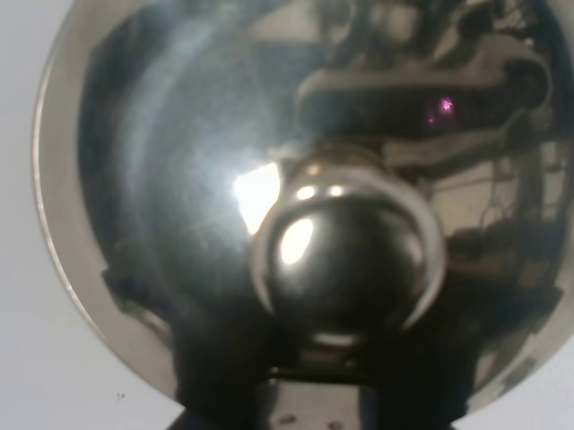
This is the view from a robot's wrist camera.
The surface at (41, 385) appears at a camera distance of 11 in.
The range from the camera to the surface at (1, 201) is 11 in.
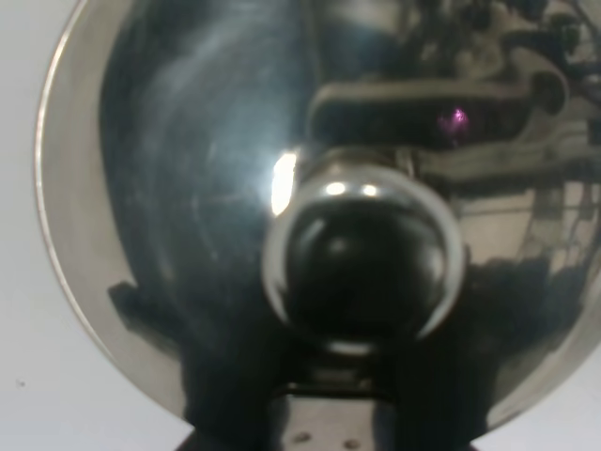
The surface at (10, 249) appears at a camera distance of 11 in.
